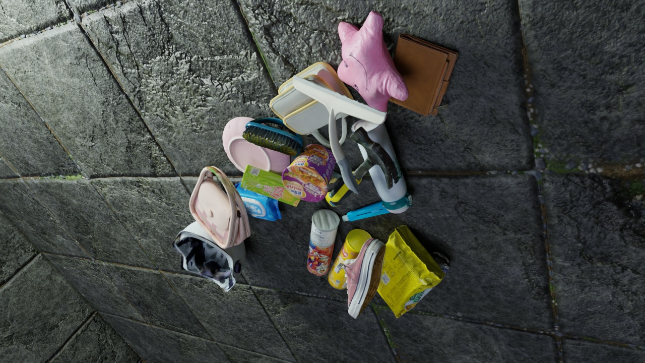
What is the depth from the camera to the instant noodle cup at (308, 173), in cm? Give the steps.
Edge pixels: (321, 145), (296, 197)
True size across the line of sight ≈ 13.1 cm
Size in the image = √((321 - 296)² + (197 - 145)²) = 58 px
Focal length ≈ 460 px
Distance from the camera = focal length · true size / size in the image = 460 · 13.1 / 58 = 103.9 cm
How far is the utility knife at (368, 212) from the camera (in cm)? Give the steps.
Edge pixels: (342, 217), (385, 207)
True size across the line of sight ≈ 10.9 cm
Size in the image = √((385 - 342)² + (217 - 207)²) = 44 px
Distance from the camera = focal length · true size / size in the image = 460 · 10.9 / 44 = 114.0 cm
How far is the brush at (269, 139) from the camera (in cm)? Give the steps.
Edge pixels: (245, 125), (303, 143)
True size across the line of sight ≈ 13.9 cm
Size in the image = √((303 - 245)² + (143 - 125)²) = 61 px
Distance from the camera = focal length · true size / size in the image = 460 · 13.9 / 61 = 104.8 cm
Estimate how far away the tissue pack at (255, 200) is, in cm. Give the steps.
Edge pixels: (235, 185), (281, 219)
True size across the line of sight ≈ 15.6 cm
Size in the image = √((281 - 235)² + (219 - 185)²) = 57 px
Distance from the camera = focal length · true size / size in the image = 460 · 15.6 / 57 = 125.9 cm
